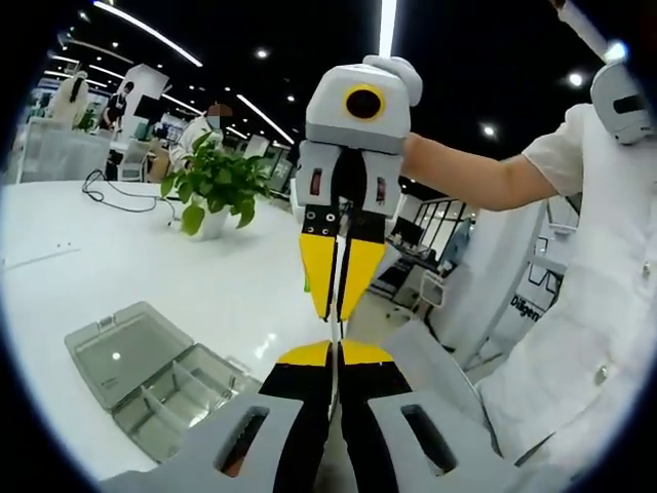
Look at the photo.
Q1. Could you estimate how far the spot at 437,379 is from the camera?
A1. about 20.3 cm

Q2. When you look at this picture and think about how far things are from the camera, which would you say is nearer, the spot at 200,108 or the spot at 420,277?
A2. the spot at 420,277

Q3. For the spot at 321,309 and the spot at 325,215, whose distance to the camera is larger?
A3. the spot at 325,215

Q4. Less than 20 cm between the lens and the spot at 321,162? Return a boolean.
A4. true

